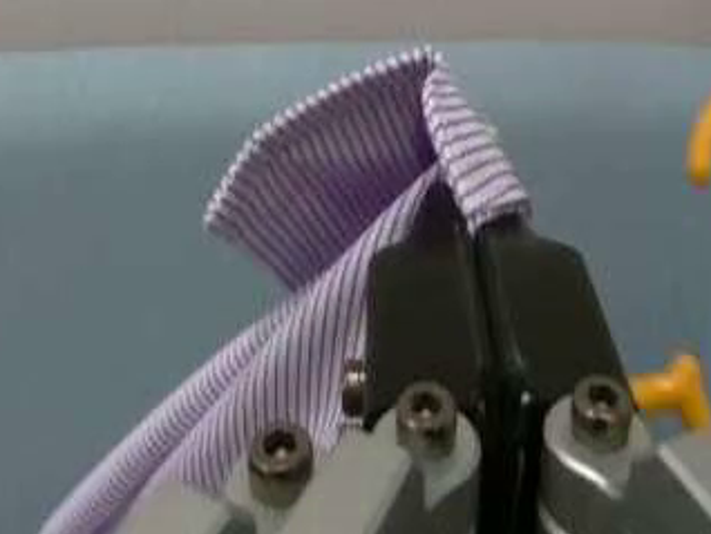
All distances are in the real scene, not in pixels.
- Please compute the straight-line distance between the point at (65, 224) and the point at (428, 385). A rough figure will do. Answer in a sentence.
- The vector from the point at (65, 224) to the point at (428, 385) has a length of 538 mm.
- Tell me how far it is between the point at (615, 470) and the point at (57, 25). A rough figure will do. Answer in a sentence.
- The vector from the point at (615, 470) to the point at (57, 25) has a length of 660 mm.
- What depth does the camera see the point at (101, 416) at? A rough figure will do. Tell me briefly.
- The camera depth at the point at (101, 416) is 632 mm.
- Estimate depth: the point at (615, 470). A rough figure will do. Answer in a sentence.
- The distance between the lens and the point at (615, 470) is 90 mm.
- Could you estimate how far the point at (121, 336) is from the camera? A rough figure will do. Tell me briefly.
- The camera depth at the point at (121, 336) is 617 mm.
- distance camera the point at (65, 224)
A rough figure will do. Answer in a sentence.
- Looking through the camera, the point at (65, 224) is about 581 mm away.
